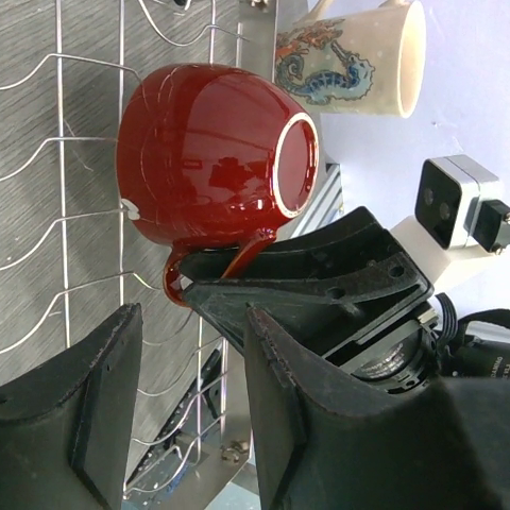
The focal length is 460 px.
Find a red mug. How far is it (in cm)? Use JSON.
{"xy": [219, 133], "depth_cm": 21.8}
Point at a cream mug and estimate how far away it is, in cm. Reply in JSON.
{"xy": [350, 57], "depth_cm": 38.5}
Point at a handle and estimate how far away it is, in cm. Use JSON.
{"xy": [262, 239], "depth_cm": 24.8}
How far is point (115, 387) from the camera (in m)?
0.101
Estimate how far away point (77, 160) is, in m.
0.287
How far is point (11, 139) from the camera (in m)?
0.248
